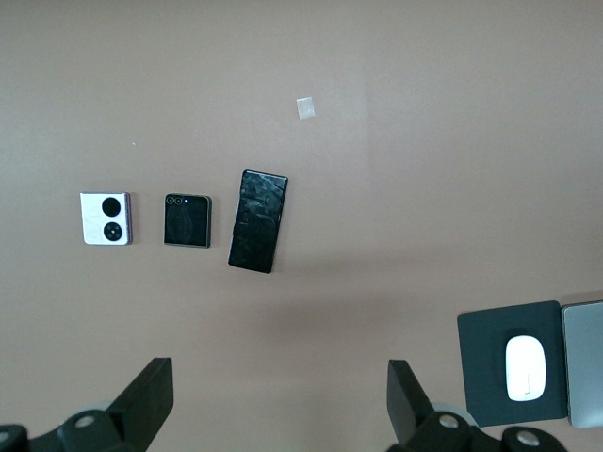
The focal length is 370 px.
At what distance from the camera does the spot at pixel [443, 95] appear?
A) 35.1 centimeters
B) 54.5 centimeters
B
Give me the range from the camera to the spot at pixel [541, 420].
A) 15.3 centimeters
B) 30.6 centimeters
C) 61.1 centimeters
C
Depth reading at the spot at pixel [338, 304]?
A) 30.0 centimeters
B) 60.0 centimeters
B
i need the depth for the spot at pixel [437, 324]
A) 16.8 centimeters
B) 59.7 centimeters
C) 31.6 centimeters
B
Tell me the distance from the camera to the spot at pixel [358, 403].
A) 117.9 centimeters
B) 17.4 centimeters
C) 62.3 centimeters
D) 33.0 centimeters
C
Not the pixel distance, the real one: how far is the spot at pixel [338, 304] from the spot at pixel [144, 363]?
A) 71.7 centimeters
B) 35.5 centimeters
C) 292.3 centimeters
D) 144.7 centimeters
B
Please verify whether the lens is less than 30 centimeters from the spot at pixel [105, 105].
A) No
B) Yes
A
